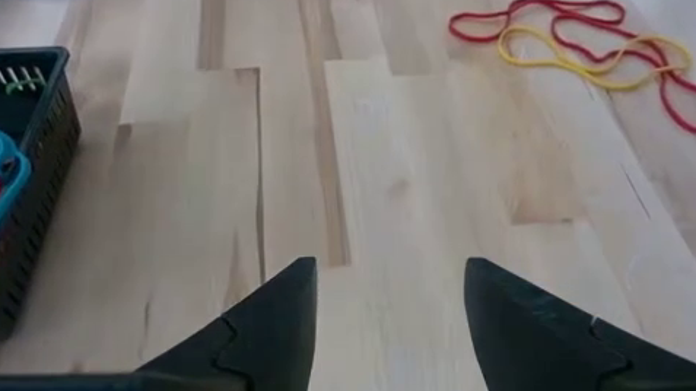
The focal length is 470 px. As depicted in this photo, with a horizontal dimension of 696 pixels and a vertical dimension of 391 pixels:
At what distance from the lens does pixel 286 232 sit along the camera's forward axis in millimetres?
248

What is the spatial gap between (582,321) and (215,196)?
217mm

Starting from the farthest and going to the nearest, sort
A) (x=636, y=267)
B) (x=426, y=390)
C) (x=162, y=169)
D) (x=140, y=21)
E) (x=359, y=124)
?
(x=140, y=21), (x=359, y=124), (x=162, y=169), (x=636, y=267), (x=426, y=390)

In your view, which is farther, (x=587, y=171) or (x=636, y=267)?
(x=587, y=171)

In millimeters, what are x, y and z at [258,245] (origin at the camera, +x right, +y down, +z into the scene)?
(-46, 26, 243)

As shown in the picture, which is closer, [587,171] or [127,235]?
[127,235]

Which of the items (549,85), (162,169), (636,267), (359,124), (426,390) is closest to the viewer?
(426,390)

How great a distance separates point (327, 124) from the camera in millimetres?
291

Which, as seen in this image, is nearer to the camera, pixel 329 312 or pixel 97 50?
pixel 329 312

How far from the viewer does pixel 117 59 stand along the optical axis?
1.059 feet

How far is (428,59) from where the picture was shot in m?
0.326

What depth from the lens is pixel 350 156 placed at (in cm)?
27.7

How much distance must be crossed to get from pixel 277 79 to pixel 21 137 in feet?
0.489

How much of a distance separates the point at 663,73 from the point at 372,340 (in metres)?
0.274

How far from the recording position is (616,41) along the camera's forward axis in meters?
0.339

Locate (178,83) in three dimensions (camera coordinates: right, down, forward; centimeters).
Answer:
(-11.1, -7.3, 31.0)

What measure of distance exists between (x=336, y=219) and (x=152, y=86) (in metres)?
0.158

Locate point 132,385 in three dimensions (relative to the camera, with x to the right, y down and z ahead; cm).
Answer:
(-1.6, 1.4, 3.4)

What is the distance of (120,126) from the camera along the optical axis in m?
0.289

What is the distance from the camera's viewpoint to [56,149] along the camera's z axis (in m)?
0.245

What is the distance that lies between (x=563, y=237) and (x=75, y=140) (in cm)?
27.8

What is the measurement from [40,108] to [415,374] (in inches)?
8.51

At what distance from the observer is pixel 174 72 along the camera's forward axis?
0.316m
